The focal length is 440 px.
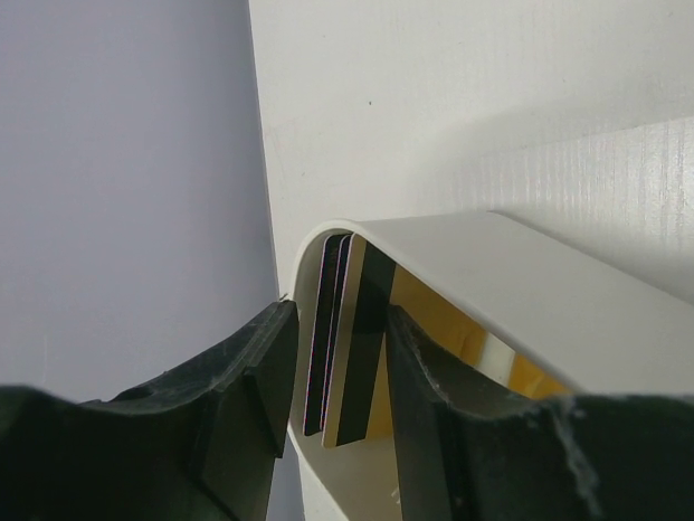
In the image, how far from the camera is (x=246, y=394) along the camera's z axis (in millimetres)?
84

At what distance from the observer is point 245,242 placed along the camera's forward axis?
384 mm

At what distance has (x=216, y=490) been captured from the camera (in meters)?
0.066

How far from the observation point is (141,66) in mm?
327

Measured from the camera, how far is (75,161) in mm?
304

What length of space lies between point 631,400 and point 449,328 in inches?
5.65

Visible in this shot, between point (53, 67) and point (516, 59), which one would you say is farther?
point (53, 67)

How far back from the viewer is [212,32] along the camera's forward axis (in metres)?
0.358

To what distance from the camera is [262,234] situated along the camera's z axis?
0.393 metres

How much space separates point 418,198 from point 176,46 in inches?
9.94

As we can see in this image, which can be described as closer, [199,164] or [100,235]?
[100,235]

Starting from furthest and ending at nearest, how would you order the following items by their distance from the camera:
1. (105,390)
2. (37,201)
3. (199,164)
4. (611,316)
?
(199,164) → (105,390) → (37,201) → (611,316)

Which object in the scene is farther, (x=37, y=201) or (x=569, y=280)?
(x=37, y=201)

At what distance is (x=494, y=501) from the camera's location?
41mm

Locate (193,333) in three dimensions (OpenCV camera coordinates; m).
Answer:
(-0.129, 0.062, 0.359)

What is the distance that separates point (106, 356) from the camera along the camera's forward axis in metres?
0.321

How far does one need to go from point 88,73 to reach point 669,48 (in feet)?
1.131

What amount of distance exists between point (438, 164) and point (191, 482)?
183 mm

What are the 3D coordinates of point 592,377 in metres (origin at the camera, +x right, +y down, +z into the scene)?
(0.047, 0.022, 0.080)

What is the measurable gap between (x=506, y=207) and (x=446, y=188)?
0.114 ft

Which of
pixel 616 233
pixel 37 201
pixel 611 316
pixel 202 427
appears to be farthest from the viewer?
pixel 37 201

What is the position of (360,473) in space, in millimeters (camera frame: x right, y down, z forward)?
(5, 82, 163)

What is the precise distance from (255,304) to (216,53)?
220mm
